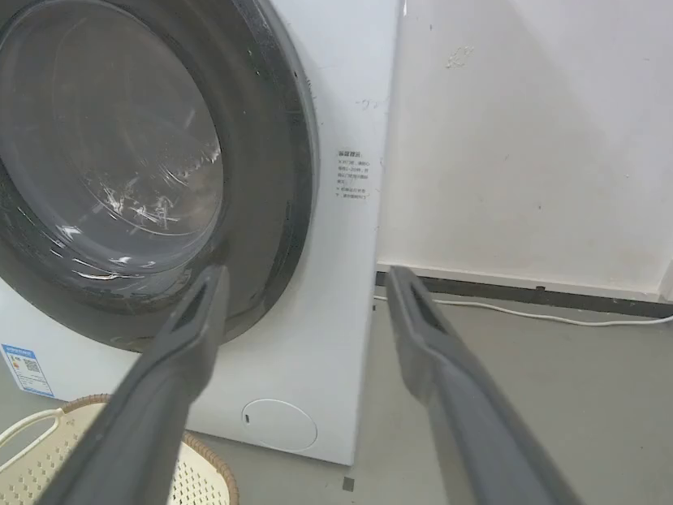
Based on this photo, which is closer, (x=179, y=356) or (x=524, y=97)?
(x=179, y=356)

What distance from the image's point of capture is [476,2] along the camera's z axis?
763 millimetres

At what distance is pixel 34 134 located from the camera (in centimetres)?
44.7

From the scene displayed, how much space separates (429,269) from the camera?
102.4 centimetres

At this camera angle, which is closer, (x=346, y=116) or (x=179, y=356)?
(x=179, y=356)

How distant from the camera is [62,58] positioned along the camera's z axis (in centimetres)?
39.6

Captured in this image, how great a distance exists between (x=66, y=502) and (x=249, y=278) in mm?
357

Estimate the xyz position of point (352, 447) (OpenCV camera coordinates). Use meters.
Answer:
(0.023, 0.281, 0.571)

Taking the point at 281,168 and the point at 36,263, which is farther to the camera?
the point at 36,263

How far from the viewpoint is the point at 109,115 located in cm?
43.2

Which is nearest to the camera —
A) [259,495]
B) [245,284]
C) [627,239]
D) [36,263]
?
[245,284]

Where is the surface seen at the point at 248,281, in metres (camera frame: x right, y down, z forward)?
(-0.092, 0.030, 0.403)

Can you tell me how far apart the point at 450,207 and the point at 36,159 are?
31.50 inches

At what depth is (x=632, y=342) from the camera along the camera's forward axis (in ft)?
3.02

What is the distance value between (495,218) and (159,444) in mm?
966

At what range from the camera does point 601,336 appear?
36.78 inches

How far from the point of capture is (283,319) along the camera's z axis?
1.562 ft

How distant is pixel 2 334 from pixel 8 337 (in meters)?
0.01

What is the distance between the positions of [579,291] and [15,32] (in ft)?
3.73

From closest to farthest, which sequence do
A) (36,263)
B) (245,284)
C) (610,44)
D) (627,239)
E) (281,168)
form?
(281,168) → (245,284) → (36,263) → (610,44) → (627,239)

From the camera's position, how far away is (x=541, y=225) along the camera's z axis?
3.058 ft

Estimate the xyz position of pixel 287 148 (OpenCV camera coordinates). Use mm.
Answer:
(-41, -87, 330)

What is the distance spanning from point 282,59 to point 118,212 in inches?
12.85
